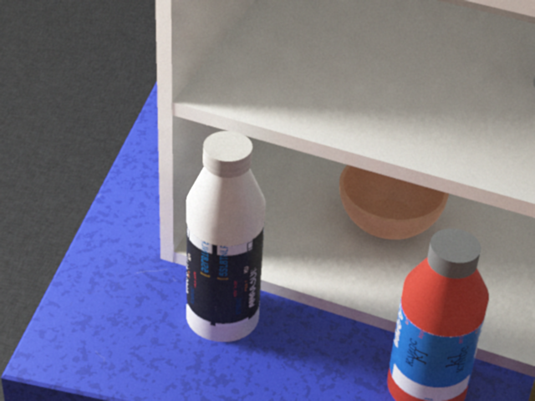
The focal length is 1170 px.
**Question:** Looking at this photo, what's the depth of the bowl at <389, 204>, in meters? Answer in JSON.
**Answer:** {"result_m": 0.892}

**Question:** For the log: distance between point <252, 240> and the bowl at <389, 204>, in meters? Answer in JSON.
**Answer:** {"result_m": 0.180}

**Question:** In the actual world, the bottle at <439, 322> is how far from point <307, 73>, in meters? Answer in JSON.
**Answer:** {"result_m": 0.198}

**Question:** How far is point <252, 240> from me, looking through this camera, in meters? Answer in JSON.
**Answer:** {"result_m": 0.745}

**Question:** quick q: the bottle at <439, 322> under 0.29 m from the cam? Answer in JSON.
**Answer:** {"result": false}

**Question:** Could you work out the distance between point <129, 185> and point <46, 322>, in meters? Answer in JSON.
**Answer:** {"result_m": 0.154}

